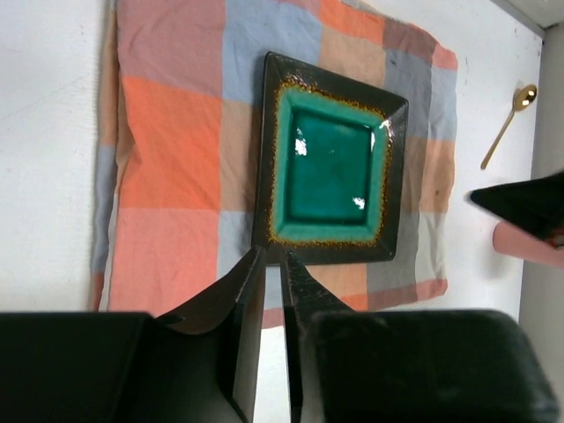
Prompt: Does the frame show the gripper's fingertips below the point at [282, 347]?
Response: No.

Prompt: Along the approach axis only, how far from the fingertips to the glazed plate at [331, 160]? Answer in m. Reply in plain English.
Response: Looking down the gripper's axis, the fingertips are behind the glazed plate at [331, 160] by 0.214 metres.

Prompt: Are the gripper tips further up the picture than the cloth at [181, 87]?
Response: No.

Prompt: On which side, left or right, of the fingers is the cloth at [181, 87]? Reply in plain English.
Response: With the gripper as reference, the cloth at [181, 87] sits to the left.

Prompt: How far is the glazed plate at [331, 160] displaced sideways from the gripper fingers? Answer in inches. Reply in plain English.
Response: The off-center distance of the glazed plate at [331, 160] from the gripper centerline is 2.4 inches to the right.

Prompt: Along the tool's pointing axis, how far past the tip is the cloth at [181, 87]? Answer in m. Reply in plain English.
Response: Projected onto the approach axis, the distance from the fingertips to the cloth at [181, 87] comes to 0.188 metres.

